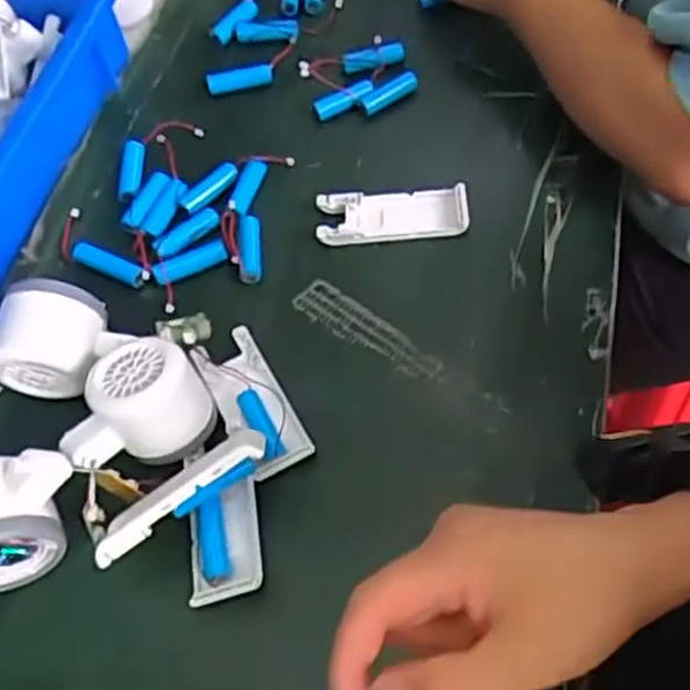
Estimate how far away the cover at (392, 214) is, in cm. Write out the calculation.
Endpoints: (316, 227), (469, 215)
Real span ~ 10.7 cm
Span in the image = sqrt((469 - 316)**2 + (227 - 215)**2) = 153 px
Focal length ~ 780 px
Depth = focal length * real span / span in the image = 780 * 10.7 / 153 = 54.5 cm
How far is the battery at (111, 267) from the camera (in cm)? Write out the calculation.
Endpoints: (72, 248), (145, 280)
Real span ~ 5.3 cm
Span in the image = sqrt((145 - 72)**2 + (280 - 248)**2) = 80 px
Depth = focal length * real span / span in the image = 780 * 5.3 / 80 = 51.7 cm
